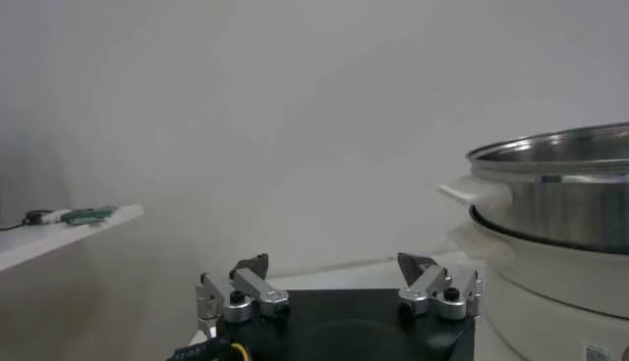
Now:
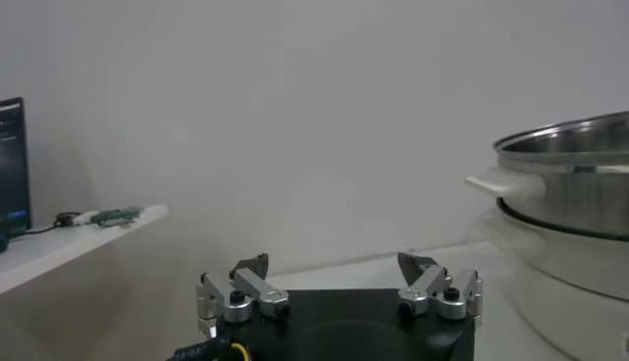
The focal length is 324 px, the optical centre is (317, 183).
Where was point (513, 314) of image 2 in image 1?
[485, 323]
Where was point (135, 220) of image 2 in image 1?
[106, 219]
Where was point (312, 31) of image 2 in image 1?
[296, 36]
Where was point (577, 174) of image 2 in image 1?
[544, 183]
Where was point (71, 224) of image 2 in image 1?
[40, 222]
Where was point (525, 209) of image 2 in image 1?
[494, 217]
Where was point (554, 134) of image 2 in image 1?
[529, 146]
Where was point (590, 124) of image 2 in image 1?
[559, 137]
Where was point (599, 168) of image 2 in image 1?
[564, 177]
